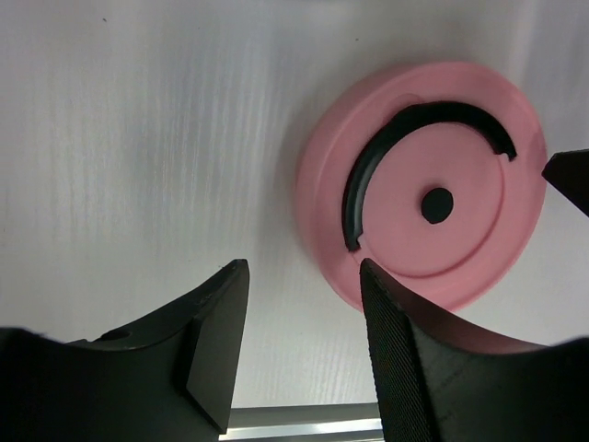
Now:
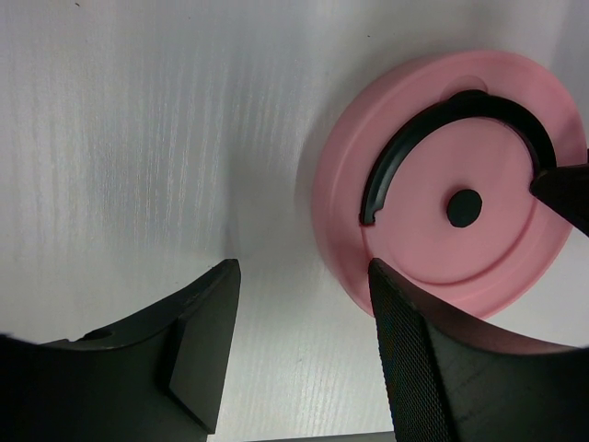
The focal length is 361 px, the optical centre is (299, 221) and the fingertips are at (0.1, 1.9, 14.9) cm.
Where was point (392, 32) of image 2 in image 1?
[374, 38]
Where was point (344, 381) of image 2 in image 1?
[342, 353]
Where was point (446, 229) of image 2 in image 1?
[422, 226]
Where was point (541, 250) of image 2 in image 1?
[510, 243]
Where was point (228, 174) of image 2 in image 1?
[234, 165]
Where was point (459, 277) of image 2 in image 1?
[436, 270]
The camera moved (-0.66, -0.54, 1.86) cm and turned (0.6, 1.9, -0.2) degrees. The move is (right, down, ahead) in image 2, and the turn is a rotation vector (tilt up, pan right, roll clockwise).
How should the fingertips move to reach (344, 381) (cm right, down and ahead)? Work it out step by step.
Same point in image 1: (342, 353)
Lens distortion: small
With the camera's turn undone = (342, 353) rotated by (-0.6, -1.9, 0.2) degrees = (330, 357)
Disparity in y = 357 - 381 = -24 px
Pixels from centre = 357 - 221 = 136 px
Depth = (focal length * move down - pixels from centre * move ahead) / disparity = (361 * (-0.54) - 136 * 1.86) / (-24) = (-194.94 - 252.96) / (-24) = -447.9 / (-24) = 18.7 cm
Right of the camera = (x - centre x) * depth / focal length = (344 - 299) * 18.7 / 361 = 2.3 cm
Down from the camera = (y - centre y) * depth / focal length = (381 - 221) * 18.7 / 361 = 8.3 cm
Offset = (right, down, depth) - fingertips = (2.3, 8.3, 18.7) - (0.1, 1.9, 14.9) = (2.2, 6.4, 3.8) cm
If I closed now, would that point be between the fingertips? no
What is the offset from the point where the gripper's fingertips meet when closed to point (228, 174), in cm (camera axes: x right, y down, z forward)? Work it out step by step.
Same point in image 1: (234, 165)
Lens distortion: small
With the camera's turn undone = (234, 165) rotated by (-0.6, -1.9, 0.2) degrees = (222, 168)
Disparity in x = 222 - 228 = -6 px, too small to triangulate
Depth ≈ 14.3 cm
Right of the camera = (x - centre x) * depth / focal length = (228 - 299) * 14.3 / 361 = -2.8 cm
Down from the camera = (y - centre y) * depth / focal length = (174 - 221) * 14.3 / 361 = -1.9 cm
Offset = (right, down, depth) - fingertips = (-2.8, -1.9, 14.3) - (0.1, 1.9, 14.9) = (-2.9, -3.8, -0.6) cm
If I closed now, would that point be between the fingertips? no
